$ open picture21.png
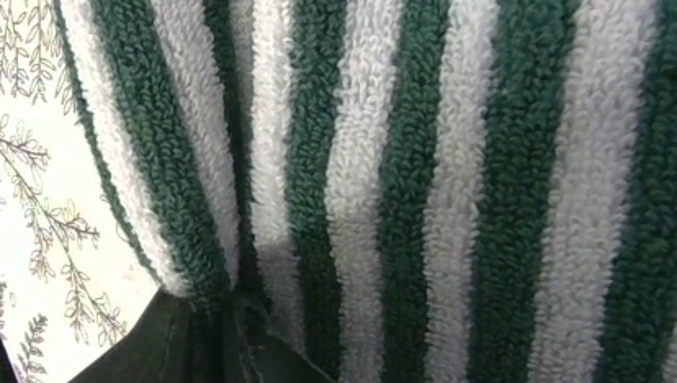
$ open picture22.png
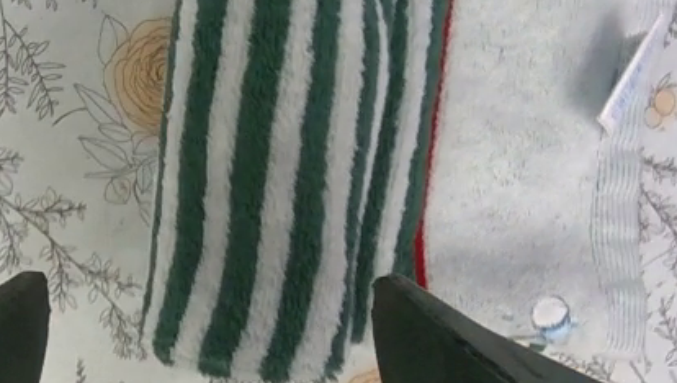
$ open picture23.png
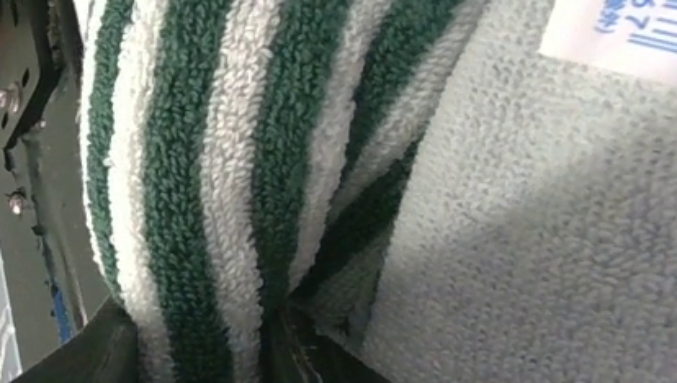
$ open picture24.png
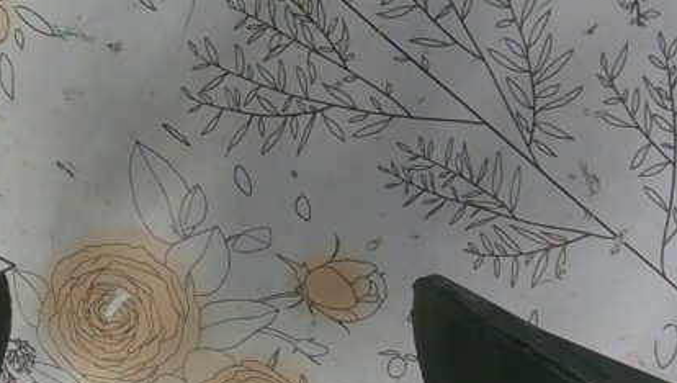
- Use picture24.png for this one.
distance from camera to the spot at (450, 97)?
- Approx. 16.5 cm
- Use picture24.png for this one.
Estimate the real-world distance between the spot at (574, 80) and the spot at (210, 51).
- Approx. 8.0 cm
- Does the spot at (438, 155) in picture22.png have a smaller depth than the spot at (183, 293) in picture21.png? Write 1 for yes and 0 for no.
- 0
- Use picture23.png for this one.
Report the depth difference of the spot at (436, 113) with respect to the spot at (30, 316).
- Approx. -17.3 cm
